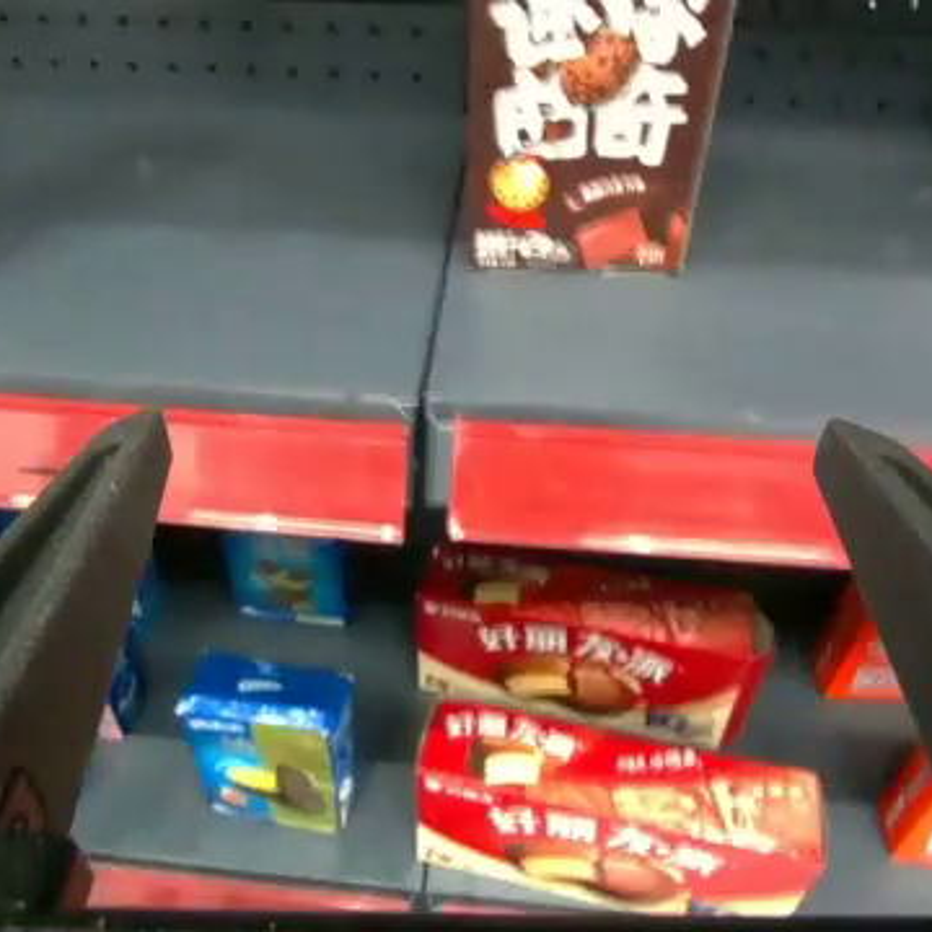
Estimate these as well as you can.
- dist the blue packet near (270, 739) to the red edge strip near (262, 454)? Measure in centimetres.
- I get 28 cm.
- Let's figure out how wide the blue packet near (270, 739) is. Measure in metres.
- roughly 0.10 m
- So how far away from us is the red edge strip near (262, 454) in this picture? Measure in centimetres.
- That's 29 cm.
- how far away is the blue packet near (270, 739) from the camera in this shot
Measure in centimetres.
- Maybe 51 cm.
